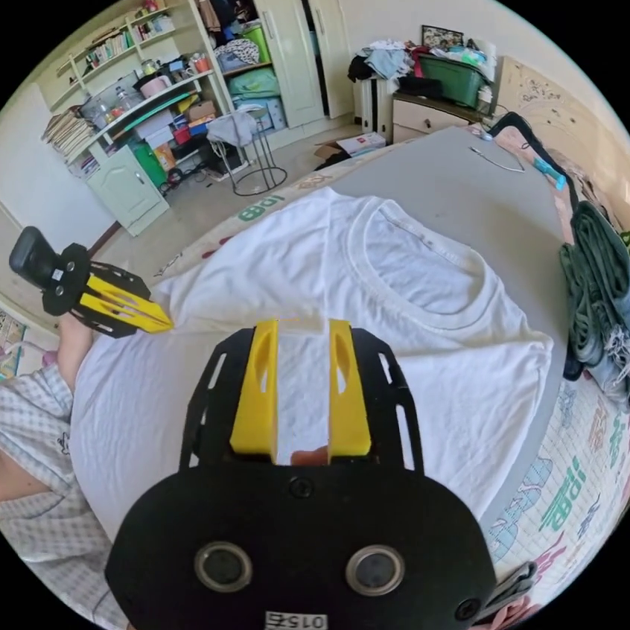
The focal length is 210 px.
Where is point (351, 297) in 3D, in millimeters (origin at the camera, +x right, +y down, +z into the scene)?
(38, -19, 217)

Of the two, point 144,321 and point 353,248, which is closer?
point 144,321

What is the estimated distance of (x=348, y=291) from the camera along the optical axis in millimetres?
221

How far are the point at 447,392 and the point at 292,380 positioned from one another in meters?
0.14

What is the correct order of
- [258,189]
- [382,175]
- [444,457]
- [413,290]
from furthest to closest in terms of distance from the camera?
1. [258,189]
2. [382,175]
3. [413,290]
4. [444,457]

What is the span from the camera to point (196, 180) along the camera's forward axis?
152.1cm

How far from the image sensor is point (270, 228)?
10.88 inches

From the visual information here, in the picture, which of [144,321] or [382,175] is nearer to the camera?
[144,321]

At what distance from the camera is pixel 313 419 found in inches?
6.54

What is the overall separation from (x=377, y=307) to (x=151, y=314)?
24.4 centimetres

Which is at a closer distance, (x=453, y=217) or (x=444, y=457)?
(x=444, y=457)

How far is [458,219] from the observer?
0.26 meters

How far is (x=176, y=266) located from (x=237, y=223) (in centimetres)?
12.8

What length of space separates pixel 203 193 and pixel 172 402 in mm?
1735

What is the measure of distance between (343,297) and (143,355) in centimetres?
25.8

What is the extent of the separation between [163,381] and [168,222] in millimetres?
1622

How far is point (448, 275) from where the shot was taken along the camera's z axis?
21.6 centimetres

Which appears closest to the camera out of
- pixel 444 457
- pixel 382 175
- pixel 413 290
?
pixel 444 457

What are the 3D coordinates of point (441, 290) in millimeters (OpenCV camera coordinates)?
(141, -28, 209)

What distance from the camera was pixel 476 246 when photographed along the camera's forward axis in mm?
235

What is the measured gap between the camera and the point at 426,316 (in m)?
0.20

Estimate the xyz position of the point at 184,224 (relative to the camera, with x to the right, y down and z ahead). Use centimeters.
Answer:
(-88.5, -63.5, 118.9)

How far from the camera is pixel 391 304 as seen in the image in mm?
208
